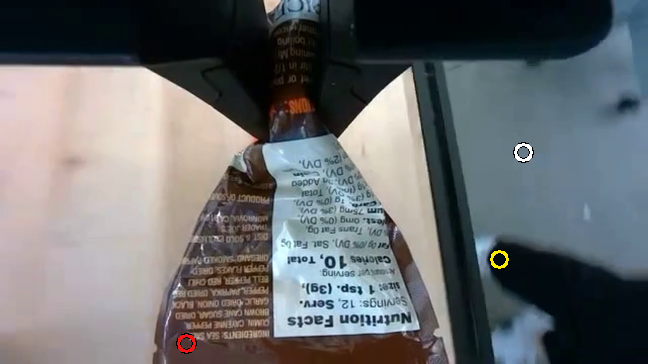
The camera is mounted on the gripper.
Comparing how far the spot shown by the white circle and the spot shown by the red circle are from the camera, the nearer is the spot shown by the red circle.
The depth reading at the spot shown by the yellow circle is 181 mm.
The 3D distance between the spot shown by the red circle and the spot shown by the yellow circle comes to 165 mm.
